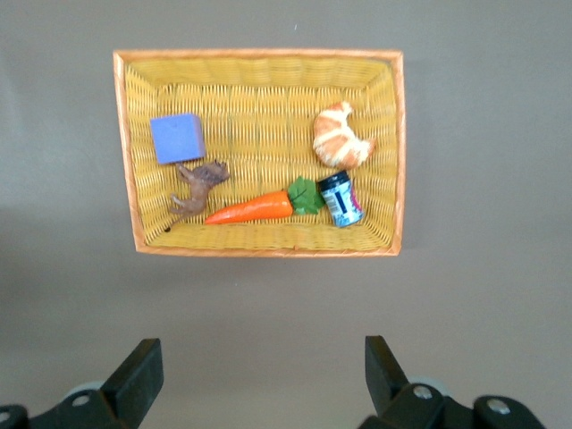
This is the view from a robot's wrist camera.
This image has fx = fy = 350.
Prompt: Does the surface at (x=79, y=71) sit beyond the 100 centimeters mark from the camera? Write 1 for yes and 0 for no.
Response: 0

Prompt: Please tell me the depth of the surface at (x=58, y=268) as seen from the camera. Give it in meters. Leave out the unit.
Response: 0.570

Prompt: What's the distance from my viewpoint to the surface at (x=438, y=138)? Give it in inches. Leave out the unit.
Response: 21.0

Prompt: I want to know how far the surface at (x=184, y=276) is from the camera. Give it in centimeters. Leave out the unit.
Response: 57.1

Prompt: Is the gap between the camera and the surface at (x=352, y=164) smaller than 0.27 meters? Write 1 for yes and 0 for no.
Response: 0

